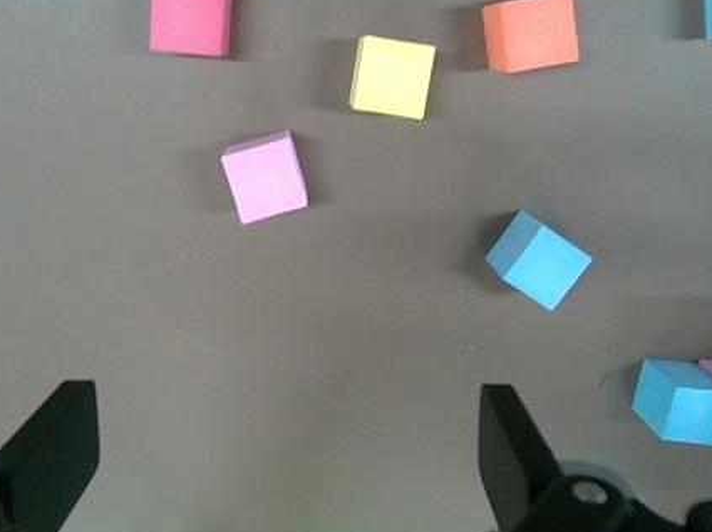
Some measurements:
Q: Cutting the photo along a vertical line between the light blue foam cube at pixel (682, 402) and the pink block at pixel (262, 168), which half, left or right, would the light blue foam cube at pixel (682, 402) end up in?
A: Right.
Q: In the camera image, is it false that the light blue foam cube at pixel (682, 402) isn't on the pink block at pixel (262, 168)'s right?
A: Yes.
